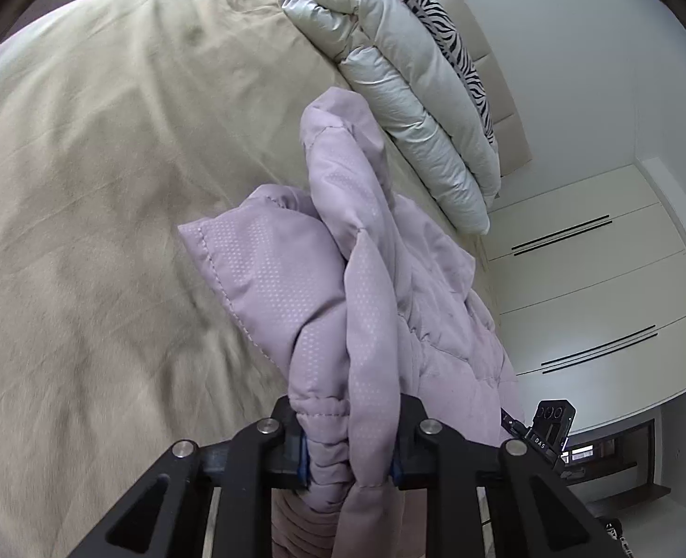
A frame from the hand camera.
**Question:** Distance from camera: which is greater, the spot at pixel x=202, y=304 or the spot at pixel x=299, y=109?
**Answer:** The spot at pixel x=299, y=109

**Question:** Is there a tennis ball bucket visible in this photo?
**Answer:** No, there is no tennis ball bucket visible.

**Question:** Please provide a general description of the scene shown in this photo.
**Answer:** The photo shows a bedroom in which a black gripper is positioned around part of a lilac quilted garment lying on a bed with a beige cover. Folded white bedding and a zebra-patterned item lie at the far end of the bed. White cabinets with dark handles stand in the background, and another black device is visible on the right.

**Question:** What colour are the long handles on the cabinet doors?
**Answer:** Black

